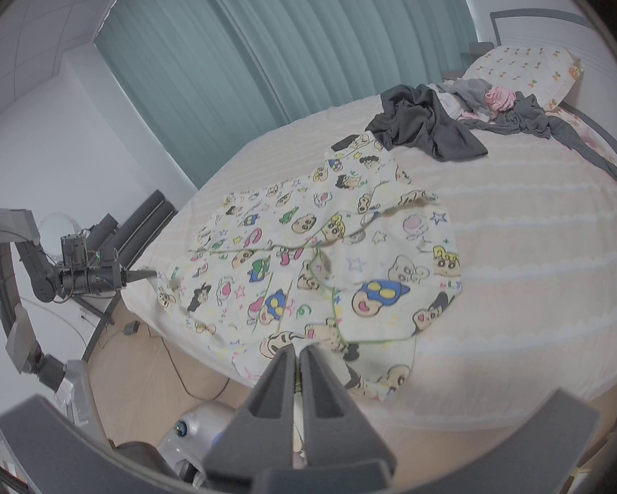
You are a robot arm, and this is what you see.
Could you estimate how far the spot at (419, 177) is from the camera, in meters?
Approx. 0.308 meters.
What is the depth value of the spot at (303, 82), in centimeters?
Approx. 118.4 centimeters.
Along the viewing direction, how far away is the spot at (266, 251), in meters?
Approx. 0.329 meters.
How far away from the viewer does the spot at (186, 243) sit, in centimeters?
Approx. 53.3 centimeters.
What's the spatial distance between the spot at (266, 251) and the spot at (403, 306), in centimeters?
Approx. 23.7 centimeters.
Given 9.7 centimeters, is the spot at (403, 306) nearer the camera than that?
No.
